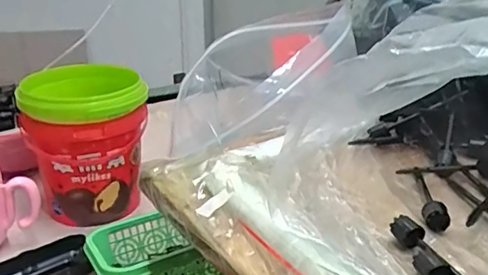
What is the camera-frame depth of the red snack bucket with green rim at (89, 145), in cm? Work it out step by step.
Opposite edges: (81, 63), (81, 227)
True span parallel to the image plane ~ 18.9 cm
Apparent span = 227 - 63 = 164 px
Focal length ~ 510 px
Depth = focal length * true span / apparent span = 510 * 18.9 / 164 = 58.8 cm
